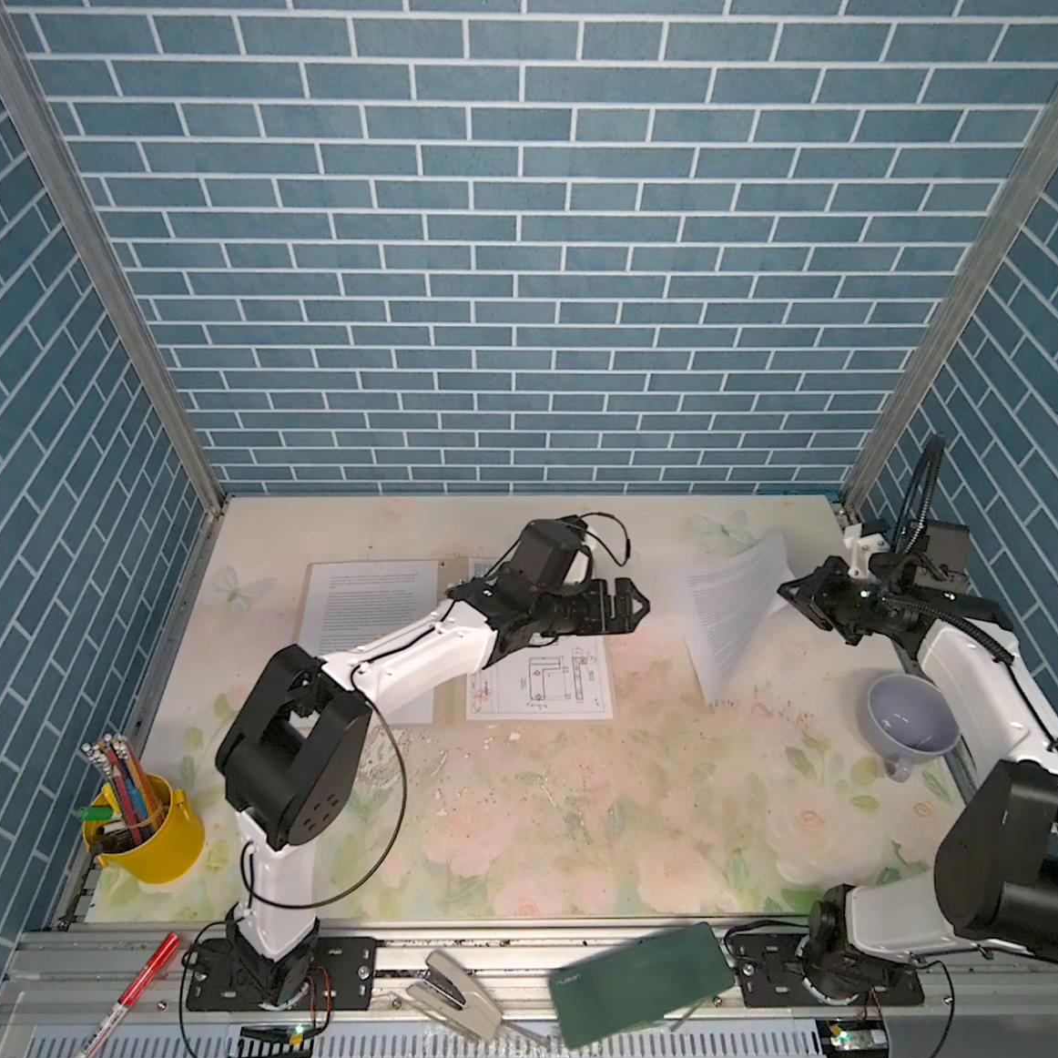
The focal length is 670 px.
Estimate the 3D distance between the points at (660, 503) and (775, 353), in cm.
32.0
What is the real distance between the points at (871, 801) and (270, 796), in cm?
77.5
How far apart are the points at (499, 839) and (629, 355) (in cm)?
73.2
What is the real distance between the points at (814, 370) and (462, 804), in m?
0.859
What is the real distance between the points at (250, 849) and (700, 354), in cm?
91.0
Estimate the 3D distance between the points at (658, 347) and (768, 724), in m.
0.588
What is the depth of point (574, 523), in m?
0.815
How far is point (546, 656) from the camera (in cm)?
101.2
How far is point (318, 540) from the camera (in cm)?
117.9
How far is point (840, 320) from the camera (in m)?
1.009
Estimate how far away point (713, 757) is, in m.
0.925
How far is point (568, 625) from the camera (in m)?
0.784
